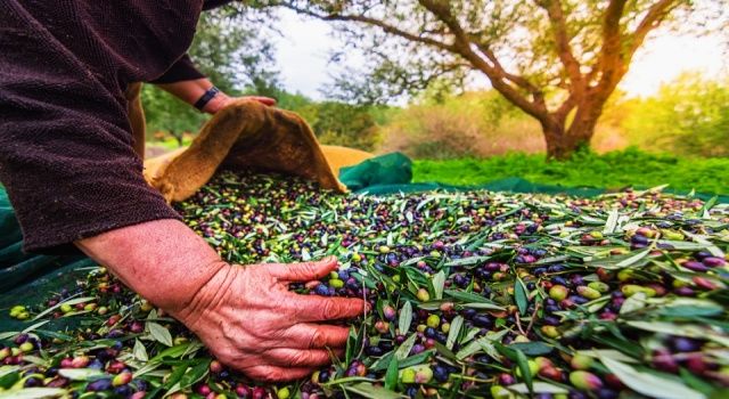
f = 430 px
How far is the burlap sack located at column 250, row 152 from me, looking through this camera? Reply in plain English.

Along the camera's viewing axis, the burlap sack located at column 250, row 152 is 1.185 m out.

